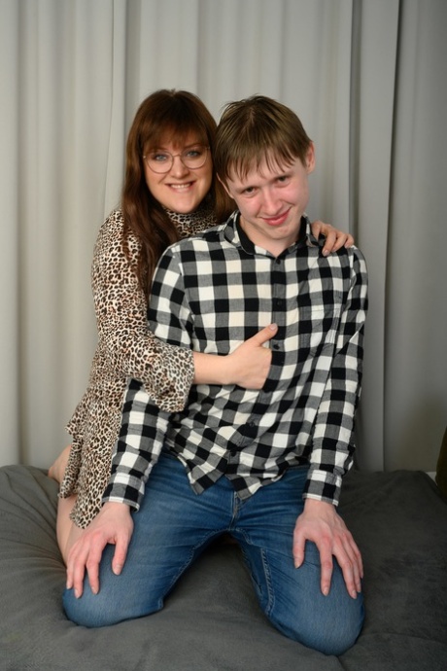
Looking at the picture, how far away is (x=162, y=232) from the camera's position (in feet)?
6.24

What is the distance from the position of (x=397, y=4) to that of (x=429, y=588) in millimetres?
1892

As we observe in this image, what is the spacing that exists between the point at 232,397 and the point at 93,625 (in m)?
0.57

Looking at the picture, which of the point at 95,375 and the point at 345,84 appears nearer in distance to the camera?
the point at 95,375

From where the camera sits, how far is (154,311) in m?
1.71

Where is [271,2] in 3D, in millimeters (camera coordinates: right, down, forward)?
(159, -1101, 2465)

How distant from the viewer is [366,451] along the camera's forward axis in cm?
268

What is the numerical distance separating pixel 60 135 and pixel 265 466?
1.36 meters

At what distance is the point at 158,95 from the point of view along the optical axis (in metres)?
1.85

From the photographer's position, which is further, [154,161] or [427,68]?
[427,68]

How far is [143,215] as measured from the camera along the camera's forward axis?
186cm

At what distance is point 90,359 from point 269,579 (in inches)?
46.4

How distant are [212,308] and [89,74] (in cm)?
115

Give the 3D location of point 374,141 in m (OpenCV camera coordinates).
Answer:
(0.52, -0.67, 2.58)

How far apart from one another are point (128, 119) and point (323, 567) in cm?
160

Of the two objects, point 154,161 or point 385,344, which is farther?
point 385,344

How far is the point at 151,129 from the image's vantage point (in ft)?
5.94

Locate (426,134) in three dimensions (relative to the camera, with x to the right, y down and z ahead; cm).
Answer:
(72, -71, 264)

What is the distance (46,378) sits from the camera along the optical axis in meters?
2.57

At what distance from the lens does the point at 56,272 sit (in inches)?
99.3

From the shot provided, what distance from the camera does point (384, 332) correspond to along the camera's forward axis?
271cm
